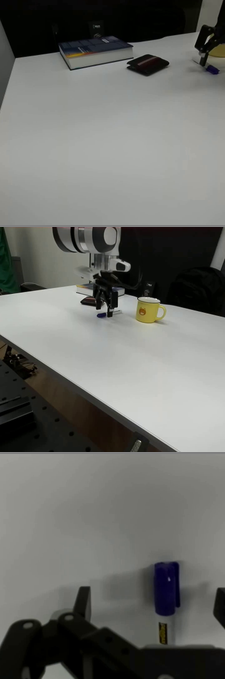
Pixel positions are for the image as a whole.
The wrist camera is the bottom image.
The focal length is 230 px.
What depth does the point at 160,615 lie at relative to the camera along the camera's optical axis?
0.564 feet

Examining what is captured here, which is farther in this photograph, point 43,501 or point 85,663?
point 43,501

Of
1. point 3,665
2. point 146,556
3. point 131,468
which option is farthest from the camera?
point 146,556

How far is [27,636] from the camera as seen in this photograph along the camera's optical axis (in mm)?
99

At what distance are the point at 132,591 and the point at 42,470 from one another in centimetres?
10.5

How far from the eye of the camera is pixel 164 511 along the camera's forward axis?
6.24 inches

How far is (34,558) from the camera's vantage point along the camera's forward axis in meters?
0.166

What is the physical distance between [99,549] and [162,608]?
6.2cm

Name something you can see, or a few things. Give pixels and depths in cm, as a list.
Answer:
- marker (165, 589): 16.5 cm

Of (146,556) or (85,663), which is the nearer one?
(85,663)

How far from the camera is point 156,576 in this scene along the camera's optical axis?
0.541 ft

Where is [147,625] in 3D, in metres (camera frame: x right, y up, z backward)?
(0.029, -0.048, -0.190)

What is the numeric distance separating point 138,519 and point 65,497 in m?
0.051

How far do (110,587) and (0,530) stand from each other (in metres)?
0.087

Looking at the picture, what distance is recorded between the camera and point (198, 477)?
5.97 inches

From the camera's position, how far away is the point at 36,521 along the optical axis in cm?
15.7

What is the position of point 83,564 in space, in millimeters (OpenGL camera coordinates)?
(-21, 1, -170)

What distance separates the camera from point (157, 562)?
0.561 feet
